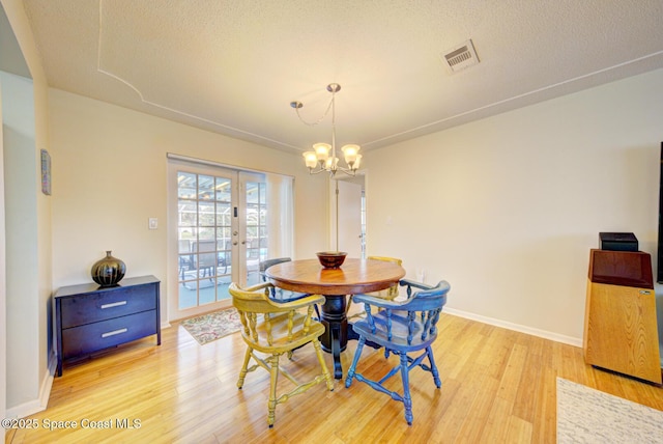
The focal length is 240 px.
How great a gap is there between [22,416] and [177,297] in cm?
152

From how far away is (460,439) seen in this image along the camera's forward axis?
1340 millimetres

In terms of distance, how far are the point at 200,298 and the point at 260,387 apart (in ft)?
6.14

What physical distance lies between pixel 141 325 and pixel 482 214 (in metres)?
3.77

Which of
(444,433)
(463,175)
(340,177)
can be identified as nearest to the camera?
(444,433)

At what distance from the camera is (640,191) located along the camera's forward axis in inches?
80.7

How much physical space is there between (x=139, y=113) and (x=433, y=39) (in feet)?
9.76

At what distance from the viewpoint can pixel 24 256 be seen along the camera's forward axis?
1.52m

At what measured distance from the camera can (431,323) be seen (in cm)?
154

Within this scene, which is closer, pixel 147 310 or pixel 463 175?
pixel 147 310

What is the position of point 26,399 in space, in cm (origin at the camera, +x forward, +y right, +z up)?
(151, -190, -111)

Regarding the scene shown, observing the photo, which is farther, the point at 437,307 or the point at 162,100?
the point at 162,100

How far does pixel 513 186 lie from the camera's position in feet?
8.76

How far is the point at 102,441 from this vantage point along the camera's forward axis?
133 cm

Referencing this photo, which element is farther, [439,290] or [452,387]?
[452,387]

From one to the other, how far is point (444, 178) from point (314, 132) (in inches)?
72.2

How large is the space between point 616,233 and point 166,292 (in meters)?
4.45

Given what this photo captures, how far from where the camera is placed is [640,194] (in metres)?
2.05

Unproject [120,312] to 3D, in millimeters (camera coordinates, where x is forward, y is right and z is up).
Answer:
(2152, -1873, -805)

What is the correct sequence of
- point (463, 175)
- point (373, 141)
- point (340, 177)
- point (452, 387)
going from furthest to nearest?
point (340, 177) → point (373, 141) → point (463, 175) → point (452, 387)

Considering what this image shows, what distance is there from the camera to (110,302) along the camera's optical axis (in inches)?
82.7

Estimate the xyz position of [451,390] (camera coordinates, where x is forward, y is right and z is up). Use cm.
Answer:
(172, 85, -120)

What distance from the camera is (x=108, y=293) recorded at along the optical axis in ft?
6.84
